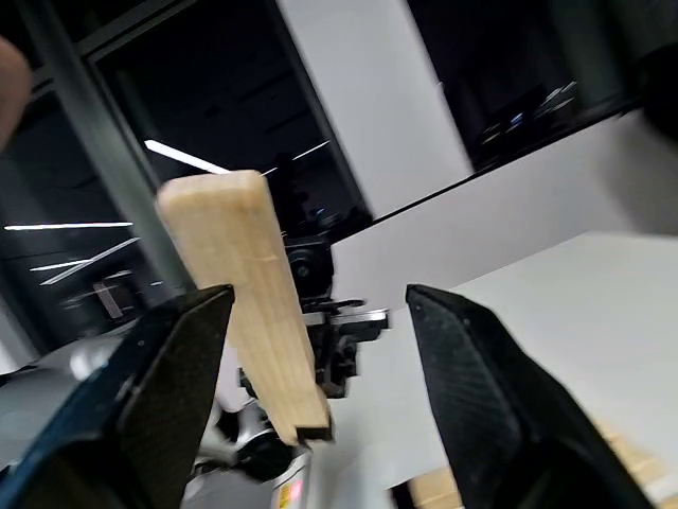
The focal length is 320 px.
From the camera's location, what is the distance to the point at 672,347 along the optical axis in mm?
381

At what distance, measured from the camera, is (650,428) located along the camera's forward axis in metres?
0.308

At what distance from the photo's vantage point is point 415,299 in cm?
9.7

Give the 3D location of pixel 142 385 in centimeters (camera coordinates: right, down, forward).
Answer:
(-3.4, 2.0, 5.7)

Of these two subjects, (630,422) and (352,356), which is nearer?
(352,356)

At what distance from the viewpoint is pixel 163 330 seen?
6.7 centimetres

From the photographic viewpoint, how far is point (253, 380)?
153 millimetres

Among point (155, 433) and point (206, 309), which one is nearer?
point (155, 433)

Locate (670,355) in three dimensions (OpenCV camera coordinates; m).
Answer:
(0.396, 0.097, 0.372)

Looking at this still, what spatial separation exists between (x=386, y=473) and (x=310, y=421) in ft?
0.948

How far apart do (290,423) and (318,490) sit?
31.4 cm

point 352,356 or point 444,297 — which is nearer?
point 444,297

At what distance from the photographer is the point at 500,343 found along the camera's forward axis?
6.4 cm

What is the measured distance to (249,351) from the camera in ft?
0.472

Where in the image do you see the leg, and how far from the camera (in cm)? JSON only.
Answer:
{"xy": [250, 309], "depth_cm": 13.1}

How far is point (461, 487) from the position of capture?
70 millimetres

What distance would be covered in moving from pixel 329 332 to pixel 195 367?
0.131m

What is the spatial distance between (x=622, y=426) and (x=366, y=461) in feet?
0.950
